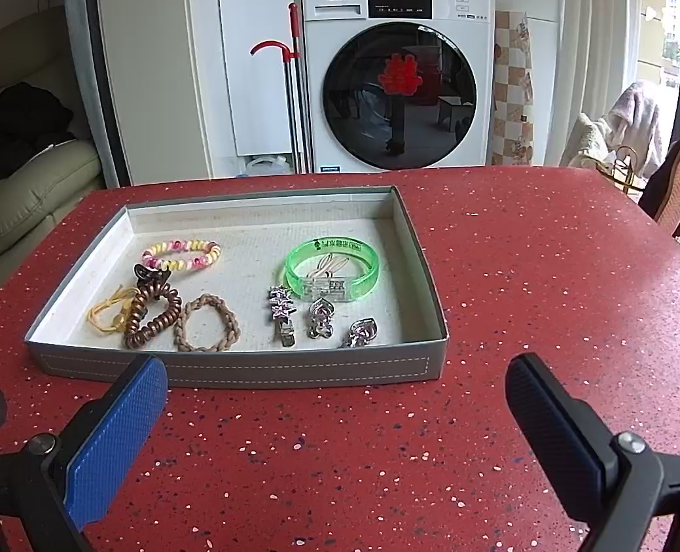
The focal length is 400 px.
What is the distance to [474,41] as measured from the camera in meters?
1.049

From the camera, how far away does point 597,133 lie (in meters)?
0.713

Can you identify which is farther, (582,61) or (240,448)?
(582,61)

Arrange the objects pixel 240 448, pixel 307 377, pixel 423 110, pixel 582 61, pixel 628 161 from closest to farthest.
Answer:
pixel 240 448 < pixel 307 377 < pixel 628 161 < pixel 582 61 < pixel 423 110

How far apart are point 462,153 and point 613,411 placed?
3.975 ft

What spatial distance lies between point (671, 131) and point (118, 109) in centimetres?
145.6

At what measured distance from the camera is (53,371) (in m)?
0.237

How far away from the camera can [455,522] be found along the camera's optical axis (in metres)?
0.168

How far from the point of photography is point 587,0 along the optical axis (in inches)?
30.95

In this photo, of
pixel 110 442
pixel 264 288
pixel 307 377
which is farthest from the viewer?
pixel 264 288

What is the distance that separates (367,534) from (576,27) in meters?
1.282

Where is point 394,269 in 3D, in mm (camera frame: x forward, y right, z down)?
(332, 45, -5)

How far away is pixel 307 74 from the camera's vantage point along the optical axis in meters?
1.120

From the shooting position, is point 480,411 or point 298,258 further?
point 298,258

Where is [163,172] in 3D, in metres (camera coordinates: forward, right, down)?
(1.026, -0.496, -0.284)

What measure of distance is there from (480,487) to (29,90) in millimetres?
1557

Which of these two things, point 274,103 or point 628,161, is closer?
point 628,161

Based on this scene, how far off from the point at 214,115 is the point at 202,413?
40.41 inches

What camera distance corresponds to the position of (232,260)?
1.154 feet

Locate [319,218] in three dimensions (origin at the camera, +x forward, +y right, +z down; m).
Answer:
(0.403, -0.021, -0.058)

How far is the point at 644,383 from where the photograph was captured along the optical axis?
21.4 cm

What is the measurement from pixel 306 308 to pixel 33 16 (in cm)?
170.5

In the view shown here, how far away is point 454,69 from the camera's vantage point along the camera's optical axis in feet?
3.634
